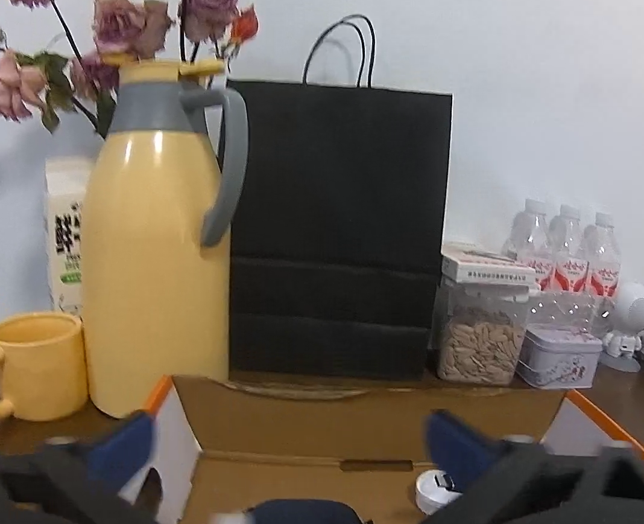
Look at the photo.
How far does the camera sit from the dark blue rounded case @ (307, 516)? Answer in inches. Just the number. 9.0
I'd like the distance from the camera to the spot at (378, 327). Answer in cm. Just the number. 50.0
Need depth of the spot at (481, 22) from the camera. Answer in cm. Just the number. 55.1
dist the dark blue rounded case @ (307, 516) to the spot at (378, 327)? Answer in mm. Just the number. 289
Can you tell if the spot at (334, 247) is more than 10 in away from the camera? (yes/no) Yes
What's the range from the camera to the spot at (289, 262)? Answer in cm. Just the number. 49.3
